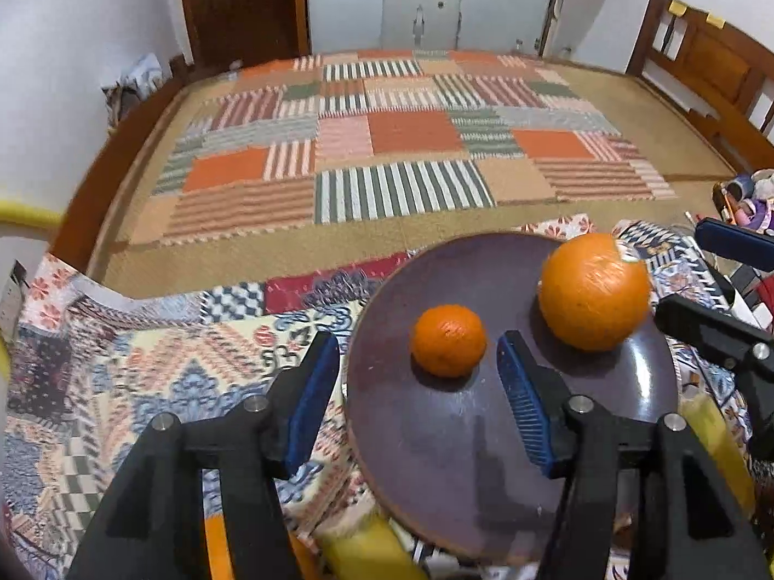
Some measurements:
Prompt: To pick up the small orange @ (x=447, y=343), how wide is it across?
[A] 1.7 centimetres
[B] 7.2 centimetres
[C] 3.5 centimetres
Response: [C] 3.5 centimetres

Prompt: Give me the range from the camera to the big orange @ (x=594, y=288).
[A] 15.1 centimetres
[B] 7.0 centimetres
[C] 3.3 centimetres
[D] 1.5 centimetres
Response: [A] 15.1 centimetres

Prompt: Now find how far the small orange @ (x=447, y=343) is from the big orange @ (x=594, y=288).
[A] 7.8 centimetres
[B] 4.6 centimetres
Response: [A] 7.8 centimetres

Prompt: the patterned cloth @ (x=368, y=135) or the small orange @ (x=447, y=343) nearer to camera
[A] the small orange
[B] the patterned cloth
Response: [A] the small orange

